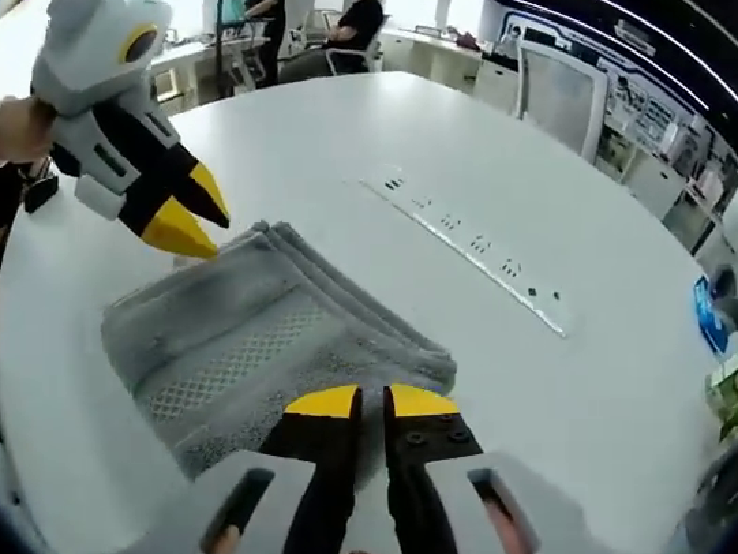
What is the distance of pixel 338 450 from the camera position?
68 millimetres

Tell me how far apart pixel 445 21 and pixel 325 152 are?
600.1 centimetres

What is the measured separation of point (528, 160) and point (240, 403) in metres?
0.57

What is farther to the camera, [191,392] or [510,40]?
[510,40]

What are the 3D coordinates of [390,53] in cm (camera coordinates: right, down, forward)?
(24.4, -232.1, 235.4)

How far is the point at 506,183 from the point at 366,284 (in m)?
0.29

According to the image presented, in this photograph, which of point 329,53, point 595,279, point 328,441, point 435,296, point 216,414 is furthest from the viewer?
point 329,53

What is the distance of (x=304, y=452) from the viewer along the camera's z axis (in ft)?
0.22

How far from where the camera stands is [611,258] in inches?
12.28

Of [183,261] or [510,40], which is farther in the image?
[510,40]

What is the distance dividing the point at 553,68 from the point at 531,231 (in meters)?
0.78

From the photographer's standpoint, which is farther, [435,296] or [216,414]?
[435,296]

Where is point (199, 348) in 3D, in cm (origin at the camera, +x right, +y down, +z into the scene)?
(-11.1, 4.9, 16.3)

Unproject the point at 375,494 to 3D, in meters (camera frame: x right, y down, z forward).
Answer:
(0.005, 0.129, 0.135)

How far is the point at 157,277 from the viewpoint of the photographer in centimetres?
21.1

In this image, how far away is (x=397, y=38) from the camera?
7.296ft

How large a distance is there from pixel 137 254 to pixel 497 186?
45.7cm

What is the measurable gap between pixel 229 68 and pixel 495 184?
7.298ft

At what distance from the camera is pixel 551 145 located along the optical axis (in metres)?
0.55

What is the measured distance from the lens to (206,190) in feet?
0.52

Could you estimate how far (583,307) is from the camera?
24.9cm

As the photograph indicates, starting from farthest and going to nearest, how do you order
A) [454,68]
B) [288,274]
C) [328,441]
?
1. [454,68]
2. [288,274]
3. [328,441]

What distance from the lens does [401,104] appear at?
1.774ft
